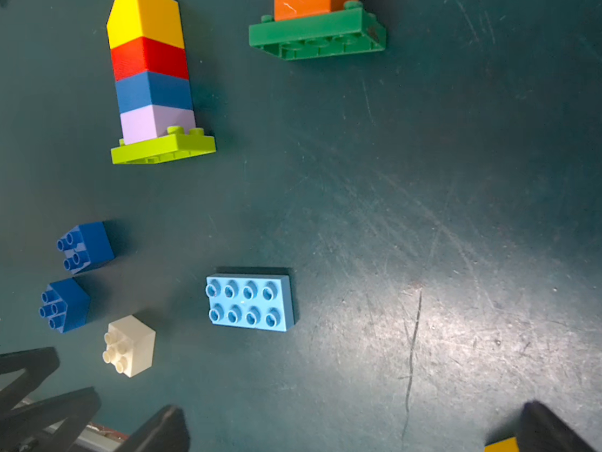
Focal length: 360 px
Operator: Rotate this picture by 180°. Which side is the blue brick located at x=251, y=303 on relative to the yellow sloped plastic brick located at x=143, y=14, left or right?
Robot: left
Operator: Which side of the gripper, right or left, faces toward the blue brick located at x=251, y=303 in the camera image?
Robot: left
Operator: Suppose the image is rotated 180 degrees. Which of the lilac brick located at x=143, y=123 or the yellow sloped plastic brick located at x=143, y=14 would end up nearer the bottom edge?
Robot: the yellow sloped plastic brick
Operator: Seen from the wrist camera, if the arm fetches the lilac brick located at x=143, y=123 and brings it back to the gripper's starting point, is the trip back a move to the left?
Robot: no
